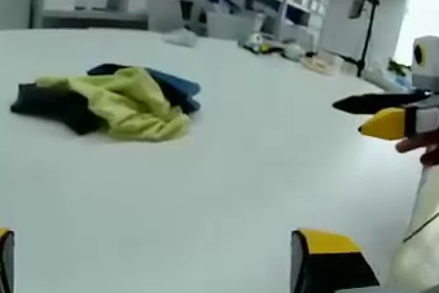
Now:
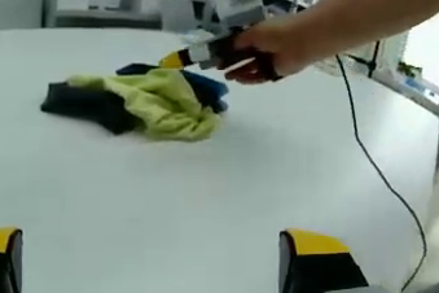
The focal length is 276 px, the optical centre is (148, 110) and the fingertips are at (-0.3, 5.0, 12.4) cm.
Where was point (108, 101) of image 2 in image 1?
[72, 102]
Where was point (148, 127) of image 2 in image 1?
[111, 128]
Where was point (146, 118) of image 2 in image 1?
[110, 118]
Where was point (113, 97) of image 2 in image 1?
[77, 98]
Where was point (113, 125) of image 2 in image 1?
[78, 125]
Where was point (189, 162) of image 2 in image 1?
[157, 163]
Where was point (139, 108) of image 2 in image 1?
[102, 108]
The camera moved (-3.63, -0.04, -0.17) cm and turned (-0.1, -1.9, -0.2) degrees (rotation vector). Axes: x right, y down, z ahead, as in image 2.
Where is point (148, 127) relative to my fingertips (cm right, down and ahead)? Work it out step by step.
In image 1: (111, 128)
Lens distortion: small
Corrected for the turn = (111, 128) rotated by (0.1, 1.9, 0.2) degrees = (120, 127)
Disparity in x = 120 - 148 = -28 px
Pixels from centre = 120 - 148 = -28 px
Depth = (focal length · move right - pixels from centre · move ahead) / disparity = (276 · (-3.63) - (-28) · (-0.17)) / (-28) = (-1001.88 - 4.76) / (-28) = -1006.64 / (-28) = 36.0 cm
Right of the camera = (x - centre x) · depth / focal length = (148 - 148) · 36.0 / 276 = 0.0 cm
Down from the camera = (y - centre y) · depth / focal length = (127 - 110) · 36.0 / 276 = 2.2 cm
From the fingertips = (right, down, depth) - fingertips = (0.0, 2.2, 36.0) - (-0.3, 5.0, 12.4) = (0.3, -2.8, 23.6) cm
Would closing now pinch that exact spot? no
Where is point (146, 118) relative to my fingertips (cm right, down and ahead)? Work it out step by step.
In image 1: (110, 118)
Lens distortion: small
Corrected for the turn = (110, 118) rotated by (0.1, 1.9, 0.2) degrees = (119, 117)
Disparity in x = 119 - 146 = -27 px
Pixels from centre = 119 - 148 = -29 px
Depth = (focal length · move right - pixels from centre · move ahead) / disparity = (276 · (-3.63) - (-29) · (-0.17)) / (-27) = (-1001.88 - 4.93) / (-27) = -1006.81 / (-27) = 37.3 cm
Right of the camera = (x - centre x) · depth / focal length = (146 - 148) · 37.3 / 276 = -0.3 cm
Down from the camera = (y - centre y) · depth / focal length = (118 - 110) · 37.3 / 276 = 1.1 cm
From the fingertips = (right, down, depth) - fingertips = (-0.3, 1.1, 37.3) - (-0.3, 5.0, 12.4) = (0.0, -3.9, 24.9) cm
Would closing now pinch that exact spot? no
